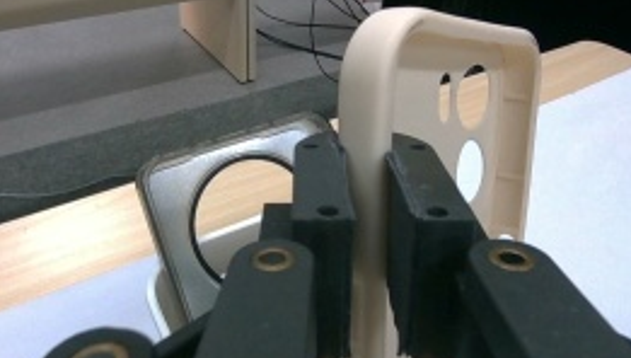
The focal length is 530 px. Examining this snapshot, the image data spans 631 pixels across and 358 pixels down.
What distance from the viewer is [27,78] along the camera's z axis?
1800 mm

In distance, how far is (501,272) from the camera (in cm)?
7.0

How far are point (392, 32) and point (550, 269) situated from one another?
58 millimetres

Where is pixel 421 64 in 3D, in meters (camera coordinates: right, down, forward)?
(0.032, -0.035, 0.157)

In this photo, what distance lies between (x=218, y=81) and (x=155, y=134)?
366mm

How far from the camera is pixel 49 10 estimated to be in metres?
1.376

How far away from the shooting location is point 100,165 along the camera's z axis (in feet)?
4.778

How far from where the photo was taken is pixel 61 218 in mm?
371

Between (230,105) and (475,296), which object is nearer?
(475,296)

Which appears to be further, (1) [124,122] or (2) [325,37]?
(2) [325,37]

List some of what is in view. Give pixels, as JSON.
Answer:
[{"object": "round ring", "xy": [209, 201]}, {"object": "case", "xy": [438, 78]}]

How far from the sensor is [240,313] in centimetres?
6.3

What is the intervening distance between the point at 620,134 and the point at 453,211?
17.74 inches

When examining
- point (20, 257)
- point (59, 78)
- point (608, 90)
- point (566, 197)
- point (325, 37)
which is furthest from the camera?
point (325, 37)

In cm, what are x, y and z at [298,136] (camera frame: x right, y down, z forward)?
(-0.7, -1.8, 21.5)

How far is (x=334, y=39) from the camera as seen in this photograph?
211.4 centimetres

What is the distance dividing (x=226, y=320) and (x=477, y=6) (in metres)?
1.525

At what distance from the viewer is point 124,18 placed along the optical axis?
2219 mm
